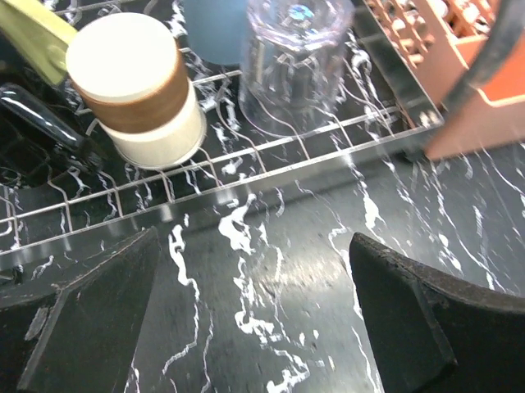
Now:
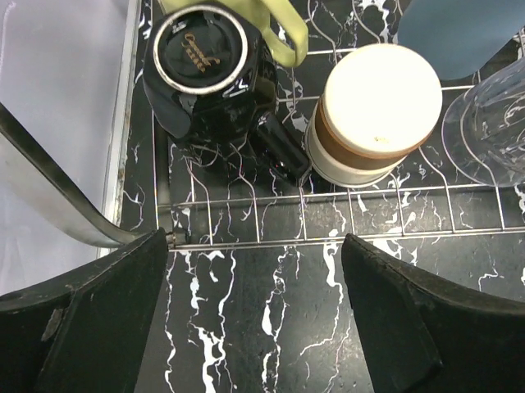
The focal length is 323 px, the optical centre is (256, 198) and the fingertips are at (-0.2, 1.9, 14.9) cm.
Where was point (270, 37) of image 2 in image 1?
[57, 52]
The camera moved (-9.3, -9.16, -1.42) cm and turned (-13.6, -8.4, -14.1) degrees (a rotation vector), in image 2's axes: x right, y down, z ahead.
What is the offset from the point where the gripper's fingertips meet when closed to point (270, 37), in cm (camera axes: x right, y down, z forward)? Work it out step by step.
In image 1: (57, 52)
Lens distortion: small
Without the rotation = (57, 52) rotated by (13.6, 8.4, 14.1) degrees = (144, -83)
Disparity in x = 144 - 270 = -126 px
Pixels from centre = 144 - 256 = -112 px
Depth = (focal length * move right - pixels from centre * move ahead) / disparity = (323 * (-9.3) - (-112) * (-1.42)) / (-126) = (-3003.9 - 159.04) / (-126) = -3162.94 / (-126) = 25.1 cm
Right of the camera ≈ 1.1 cm
Down from the camera ≈ -12.7 cm
From the fingertips = (right, down, depth) - fingertips = (1.1, -12.7, 25.1) - (-0.2, 1.9, 14.9) = (1.3, -14.6, 10.2) cm
Between the fingers? no
